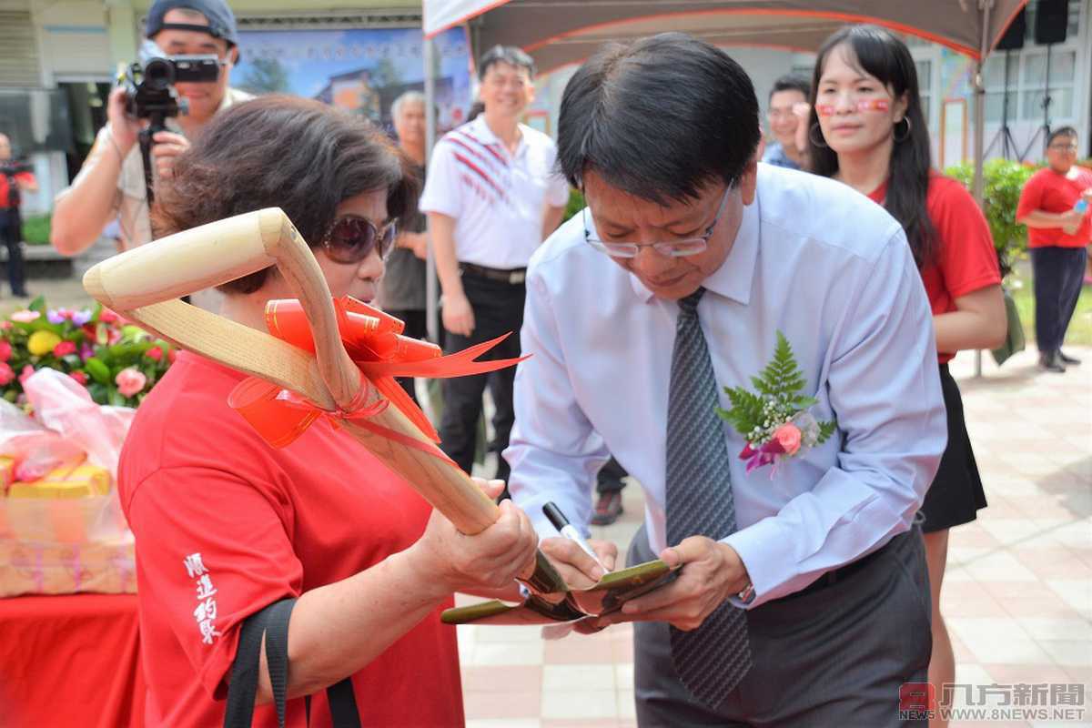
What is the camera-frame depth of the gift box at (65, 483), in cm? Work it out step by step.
Opposite edges: (7, 488), (110, 477)
Actual span across the view ≈ 20.1 cm
Apparent span = sqrt((110 - 7)^2 + (488 - 477)^2) = 104 px
Focal length ≈ 1070 px
Depth = focal length * actual span / apparent span = 1070 * 20.1 / 104 = 206.8 cm
